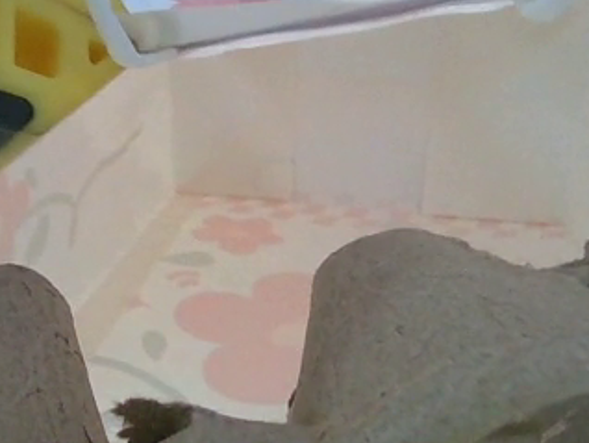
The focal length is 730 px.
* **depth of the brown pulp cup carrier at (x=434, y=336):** 7.8 cm
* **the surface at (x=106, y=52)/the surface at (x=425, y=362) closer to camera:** The surface at (x=425, y=362)
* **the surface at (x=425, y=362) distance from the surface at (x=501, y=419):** 1.2 cm
